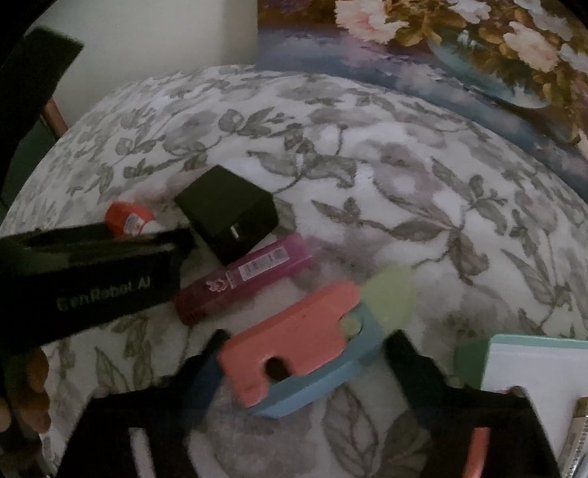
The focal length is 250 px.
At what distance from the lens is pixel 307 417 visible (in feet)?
0.30

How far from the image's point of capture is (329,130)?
0.20m

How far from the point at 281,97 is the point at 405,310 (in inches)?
9.52

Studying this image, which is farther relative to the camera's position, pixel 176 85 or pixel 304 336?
pixel 176 85

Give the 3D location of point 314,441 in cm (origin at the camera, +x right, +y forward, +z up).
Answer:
(0.8, 8.5, -9.4)

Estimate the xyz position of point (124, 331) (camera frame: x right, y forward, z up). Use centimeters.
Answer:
(-10.9, 11.9, -5.4)

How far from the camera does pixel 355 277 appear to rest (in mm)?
127

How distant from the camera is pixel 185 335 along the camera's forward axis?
0.12 meters

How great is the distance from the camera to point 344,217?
0.481 feet

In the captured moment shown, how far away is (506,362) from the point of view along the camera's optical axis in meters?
0.09

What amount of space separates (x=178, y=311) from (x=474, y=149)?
0.28 meters

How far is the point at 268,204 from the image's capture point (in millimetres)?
130

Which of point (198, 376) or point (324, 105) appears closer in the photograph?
point (198, 376)

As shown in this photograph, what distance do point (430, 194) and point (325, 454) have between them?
17.3cm

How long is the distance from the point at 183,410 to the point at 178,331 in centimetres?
6.5

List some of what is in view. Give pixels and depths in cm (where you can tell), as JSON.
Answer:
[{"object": "mint green tray", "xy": [552, 339]}, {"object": "light blue block", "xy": [322, 380], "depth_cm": 8.7}, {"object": "purple stick-shaped case", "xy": [242, 279], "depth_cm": 12.0}, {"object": "pink block", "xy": [298, 335], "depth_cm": 9.5}, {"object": "utility knife", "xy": [578, 435]}, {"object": "red bottle", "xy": [127, 222], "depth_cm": 13.9}]

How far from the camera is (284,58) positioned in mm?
275
